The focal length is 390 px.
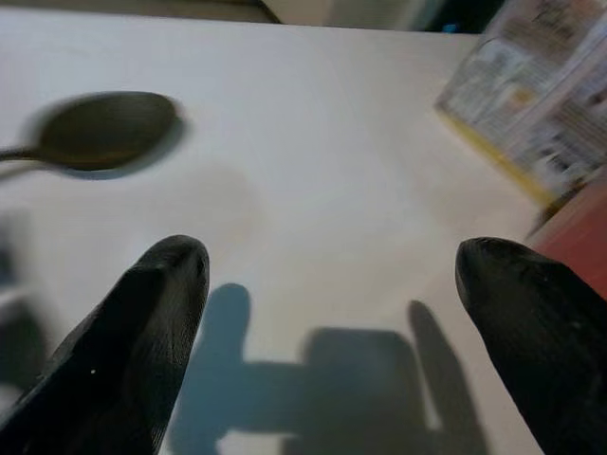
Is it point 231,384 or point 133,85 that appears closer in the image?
point 231,384

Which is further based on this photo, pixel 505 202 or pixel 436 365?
pixel 505 202

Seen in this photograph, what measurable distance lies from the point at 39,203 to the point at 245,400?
10.3cm

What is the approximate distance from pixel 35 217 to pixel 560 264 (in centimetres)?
16.0

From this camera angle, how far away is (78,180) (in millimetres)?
152

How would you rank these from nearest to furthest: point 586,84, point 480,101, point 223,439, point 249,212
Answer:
point 223,439 < point 249,212 < point 586,84 < point 480,101

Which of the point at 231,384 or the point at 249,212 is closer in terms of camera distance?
the point at 231,384

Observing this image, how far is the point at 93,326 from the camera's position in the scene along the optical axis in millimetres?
62

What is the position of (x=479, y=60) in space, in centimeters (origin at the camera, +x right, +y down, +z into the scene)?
(12.8, -11.9, 27.8)

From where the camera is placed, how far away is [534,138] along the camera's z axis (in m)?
0.268

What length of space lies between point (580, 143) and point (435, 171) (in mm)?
96

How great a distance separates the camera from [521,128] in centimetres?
27.1

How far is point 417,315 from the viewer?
17.1cm

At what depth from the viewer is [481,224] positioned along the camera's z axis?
0.231 metres

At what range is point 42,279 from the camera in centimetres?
12.5

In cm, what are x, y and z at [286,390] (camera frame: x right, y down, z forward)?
(-0.6, 5.7, 13.1)

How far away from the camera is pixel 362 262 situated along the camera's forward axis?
179 millimetres

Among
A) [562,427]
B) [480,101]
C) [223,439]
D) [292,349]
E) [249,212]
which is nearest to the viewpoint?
[562,427]

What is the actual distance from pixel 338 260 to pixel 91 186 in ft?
0.353

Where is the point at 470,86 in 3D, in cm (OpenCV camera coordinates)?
(12.6, -10.3, 28.9)

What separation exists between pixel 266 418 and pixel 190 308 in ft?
0.188

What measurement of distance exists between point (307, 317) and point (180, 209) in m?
0.069

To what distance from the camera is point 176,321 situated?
0.255ft
